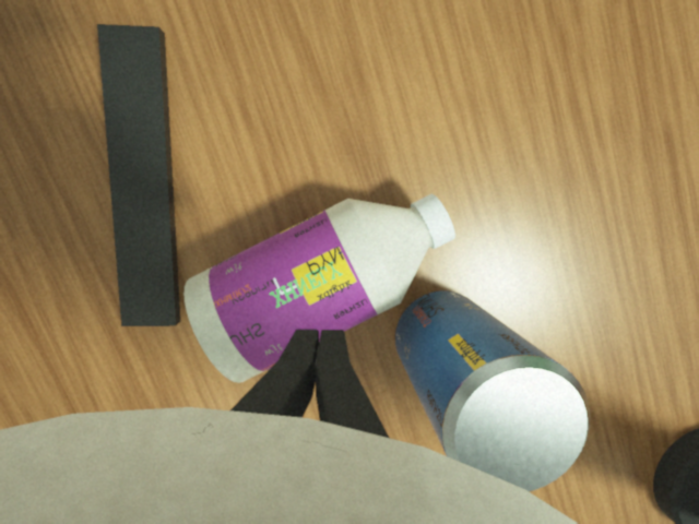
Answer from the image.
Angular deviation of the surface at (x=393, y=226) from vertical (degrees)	46
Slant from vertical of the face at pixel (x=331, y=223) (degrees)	35
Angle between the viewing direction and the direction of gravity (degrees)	11
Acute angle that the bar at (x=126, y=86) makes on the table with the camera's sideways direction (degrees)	89
